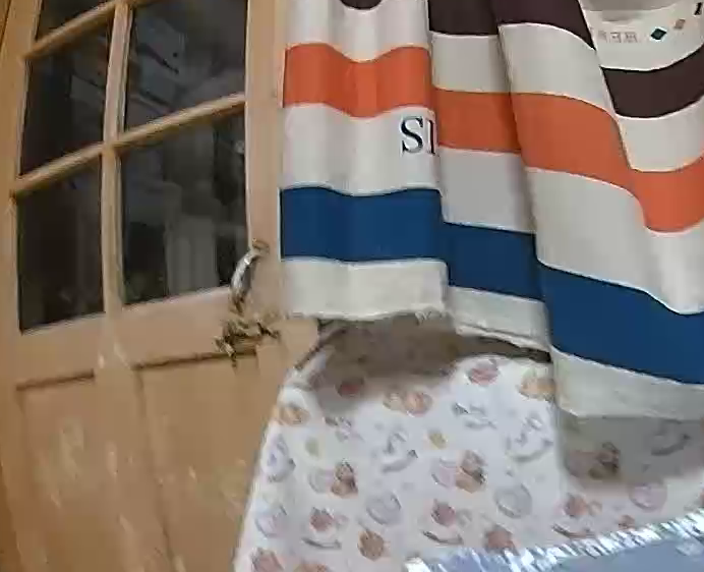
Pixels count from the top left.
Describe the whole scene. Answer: A wooden door with dark glass panes and a metal handle stands on the left. On the right, a cloth with wide stripes hangs in folds in front of a pale sheet printed with small figures. A bluish item with a shiny, crinkled edge shows in the bottom right corner.
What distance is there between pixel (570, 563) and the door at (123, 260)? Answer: roughly 828 millimeters
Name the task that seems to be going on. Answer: Unclear; possibly handling hanging cloth.
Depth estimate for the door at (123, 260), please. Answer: roughly 983 millimeters
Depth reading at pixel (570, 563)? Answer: roughly 403 millimeters
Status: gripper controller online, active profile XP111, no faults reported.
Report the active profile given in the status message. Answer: The active profile is XP111.
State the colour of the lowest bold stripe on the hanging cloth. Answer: The lowest bold stripe is blue.
